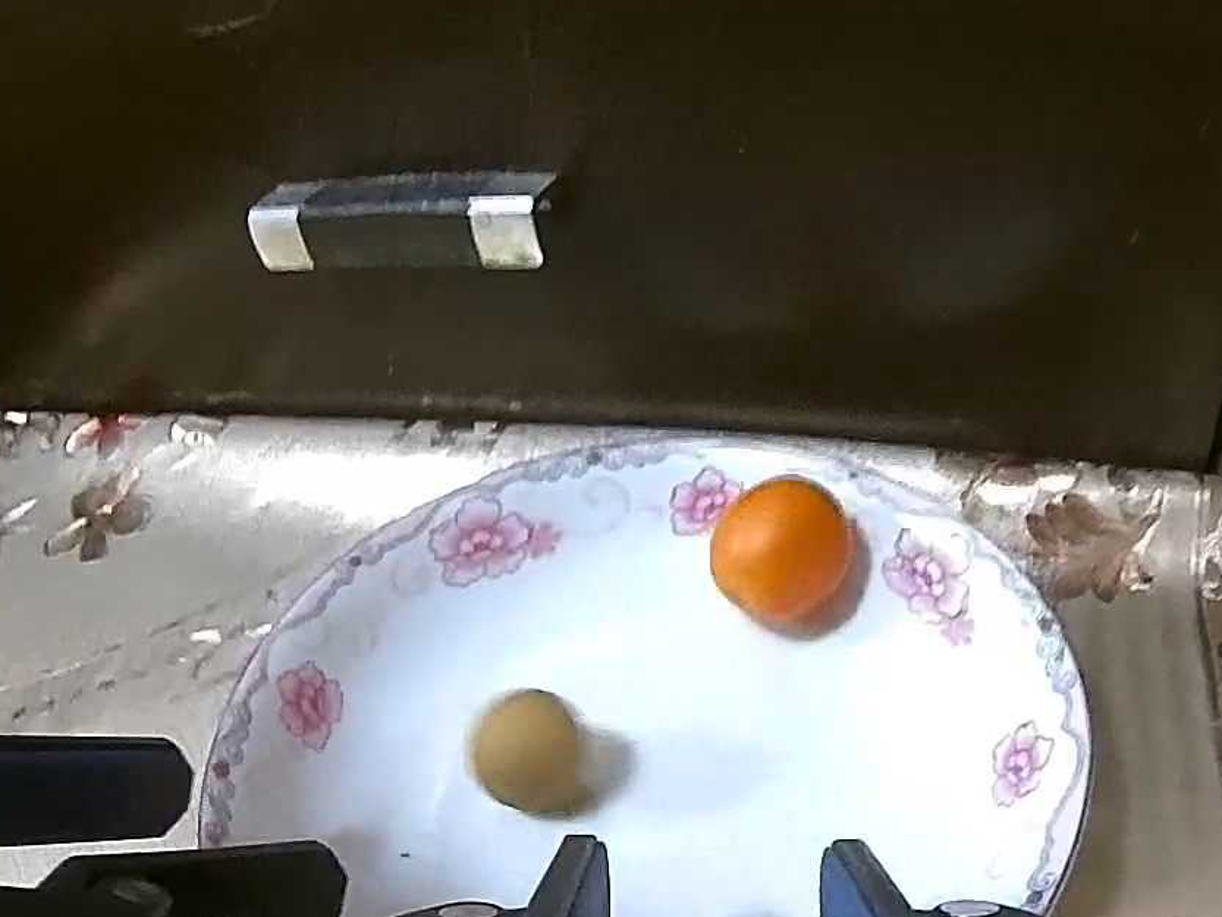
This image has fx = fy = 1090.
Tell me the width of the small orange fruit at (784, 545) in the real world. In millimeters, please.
33
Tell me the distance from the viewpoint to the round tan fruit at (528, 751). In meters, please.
0.230
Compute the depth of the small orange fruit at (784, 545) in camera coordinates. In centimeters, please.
24.8
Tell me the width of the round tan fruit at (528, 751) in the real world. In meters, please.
0.025
